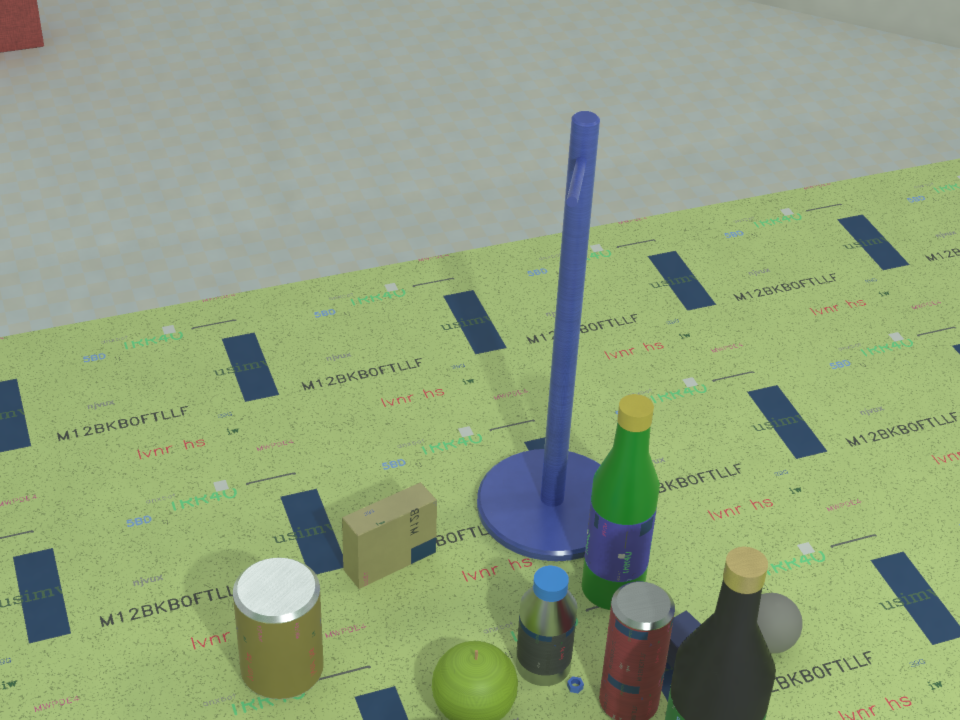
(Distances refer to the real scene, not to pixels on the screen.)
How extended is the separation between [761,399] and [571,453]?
0.239 meters

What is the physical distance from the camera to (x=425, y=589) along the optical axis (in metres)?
1.500

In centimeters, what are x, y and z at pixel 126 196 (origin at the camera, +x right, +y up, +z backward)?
(-80.9, 37.4, -362.5)

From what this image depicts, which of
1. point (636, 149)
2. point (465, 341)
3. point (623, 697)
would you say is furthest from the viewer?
point (636, 149)

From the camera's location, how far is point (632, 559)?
1.445 meters

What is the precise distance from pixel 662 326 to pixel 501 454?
0.289 metres

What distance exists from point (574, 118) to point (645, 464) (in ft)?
1.024

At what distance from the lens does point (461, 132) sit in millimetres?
3883

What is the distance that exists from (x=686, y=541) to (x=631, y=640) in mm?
263

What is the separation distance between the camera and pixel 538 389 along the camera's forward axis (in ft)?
5.662

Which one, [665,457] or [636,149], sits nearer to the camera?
[665,457]

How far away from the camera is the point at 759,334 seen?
1.812m

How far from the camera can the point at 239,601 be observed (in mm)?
1338

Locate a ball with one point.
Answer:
(779, 622)

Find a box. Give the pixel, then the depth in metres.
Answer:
(389, 535), 1.477 metres

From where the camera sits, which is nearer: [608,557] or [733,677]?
[733,677]

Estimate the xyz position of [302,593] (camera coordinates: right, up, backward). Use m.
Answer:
(-0.151, -0.198, -1.346)

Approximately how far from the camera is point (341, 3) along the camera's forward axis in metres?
4.372

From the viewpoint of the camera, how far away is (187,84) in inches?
158.01
